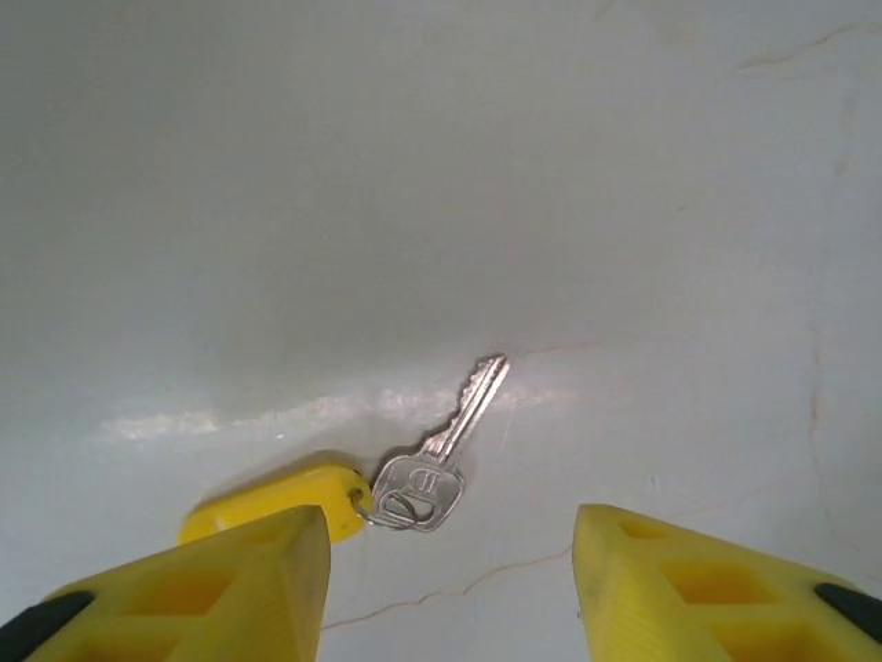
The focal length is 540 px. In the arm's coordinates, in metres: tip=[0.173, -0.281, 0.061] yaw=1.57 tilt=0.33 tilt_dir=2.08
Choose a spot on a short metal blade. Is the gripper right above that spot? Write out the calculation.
Short metal blade: pixel (462, 414)
Going straight down, the gripper lands at: (396, 420)
Error right in the picture ~ 0.017 m
Error up in the picture ~ -0.001 m
Picture right, in the arm's axes = (cos(yaw), sin(yaw)) = (cos(1.57), sin(1.57)) = (0.001, 1.000)
Picture up, in the arm's axes = (-sin(yaw), cos(yaw)) = (-1.000, 0.001)
Move = error right * picture right + error up * picture up = 0.017 * (0.001, 1.000) + (-0.001) * (-1.000, 0.001) = (0.001, 0.017) m
New position = tip + move = (0.173, -0.281) + (0.001, 0.017) = (0.174, -0.264) m
Length of the move = sqrt(0.001**2 + 0.017**2) = 0.017 m
Lined up (within 0.02 m)? 0.017 < 0.02, so yes
